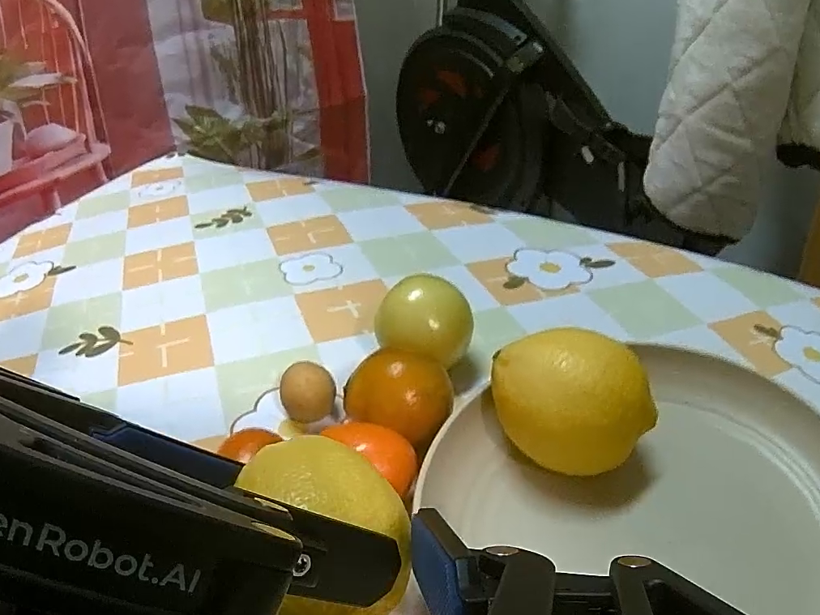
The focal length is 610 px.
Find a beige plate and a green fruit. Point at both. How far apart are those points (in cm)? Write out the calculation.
Beige plate: at (745, 494), depth: about 19.7 cm
Green fruit: at (425, 315), depth: about 26.8 cm
Gap in the image plane: about 14.5 cm
Depth gap = 26.8 - 19.7 = 7.1 cm
Distance = sqrt(gap in the image plane^2 + depth gap^2) = sqrt(14.5^2 + 7.1^2) = 16.1 cm
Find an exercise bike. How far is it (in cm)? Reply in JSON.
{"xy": [497, 117], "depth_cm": 109.4}
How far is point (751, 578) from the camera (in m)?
0.171
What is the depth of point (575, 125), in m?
0.757
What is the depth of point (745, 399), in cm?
22.1
